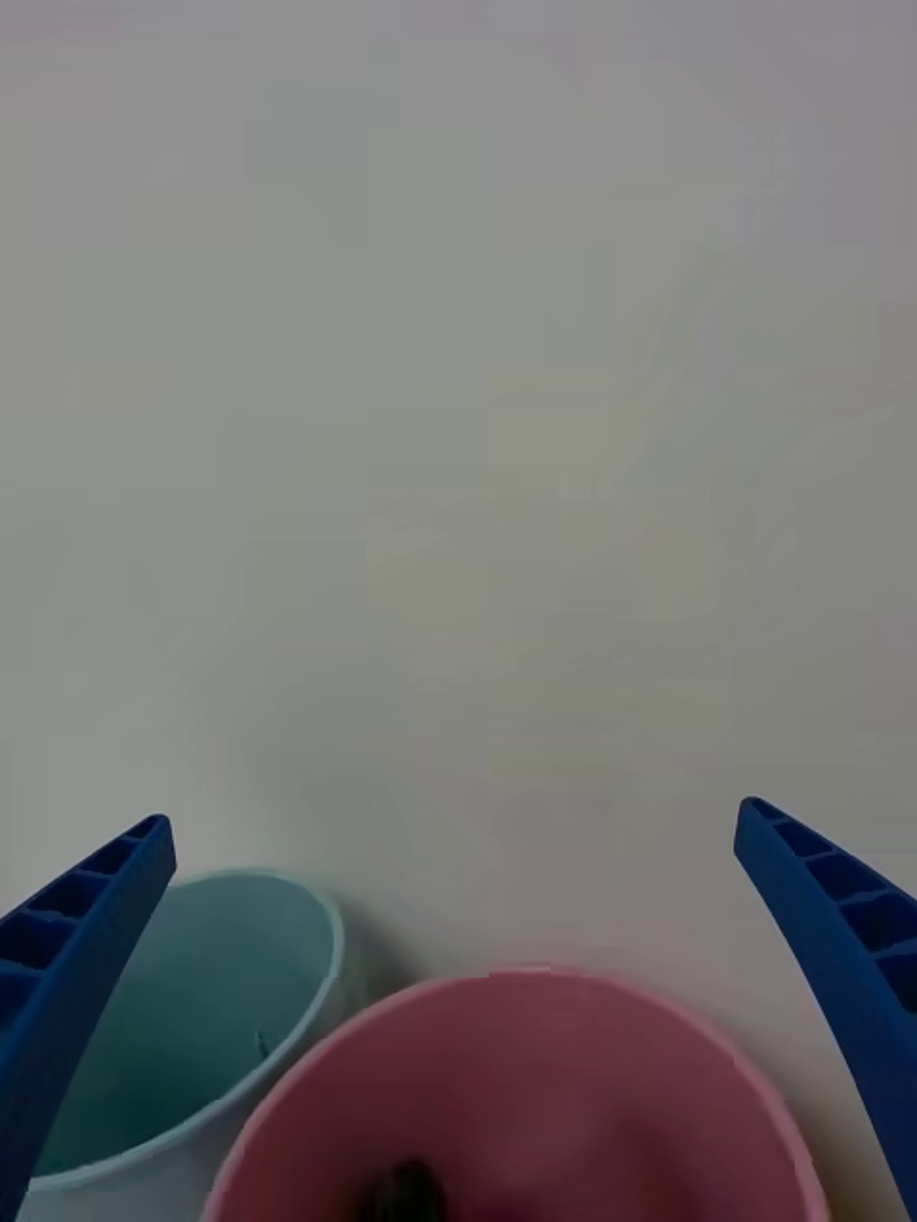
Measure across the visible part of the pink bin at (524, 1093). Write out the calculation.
True size ≈ 15.6 cm
Opposite edges: (270, 1095), (776, 1095)
Apparent size = 776 − 270 = 506 px
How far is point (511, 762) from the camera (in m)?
0.272
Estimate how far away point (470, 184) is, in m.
0.216
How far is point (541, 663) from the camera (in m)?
0.251
